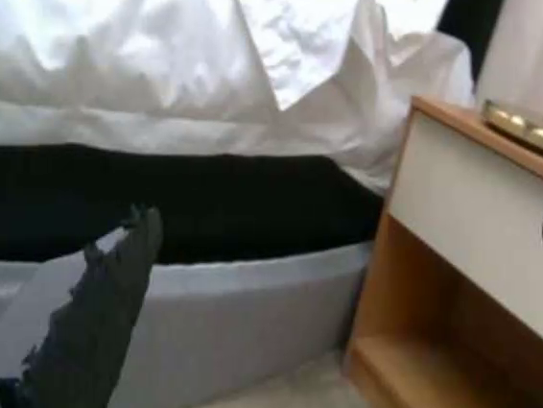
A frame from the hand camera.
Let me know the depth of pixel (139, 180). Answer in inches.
Somewhere near 24.3 inches.

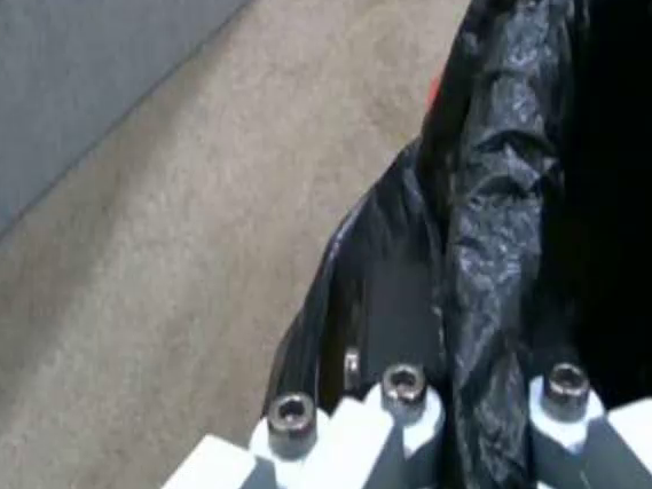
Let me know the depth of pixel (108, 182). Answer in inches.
Somewhere near 23.0 inches.

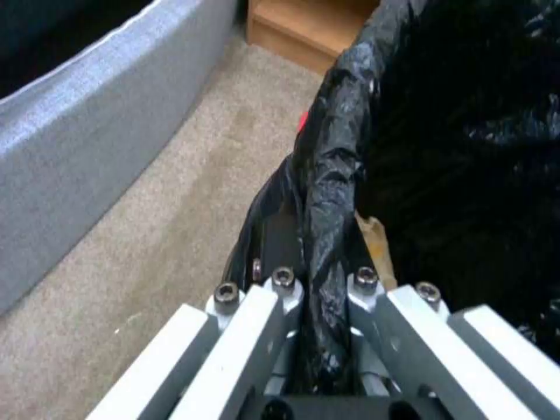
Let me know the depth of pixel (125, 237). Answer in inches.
Somewhere near 17.9 inches.

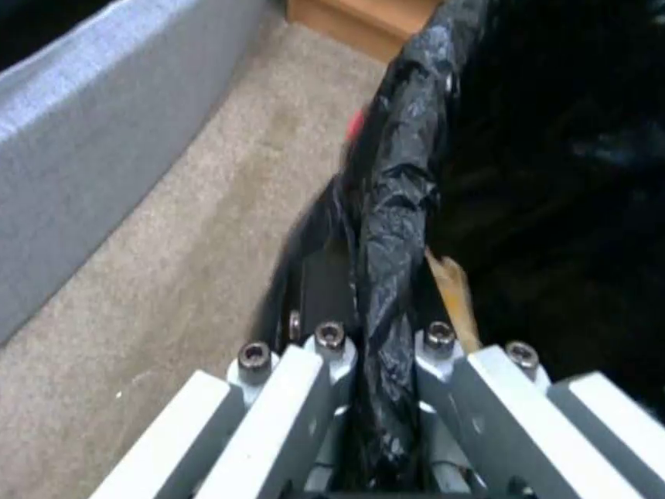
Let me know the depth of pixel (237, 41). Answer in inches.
Somewhere near 23.8 inches.

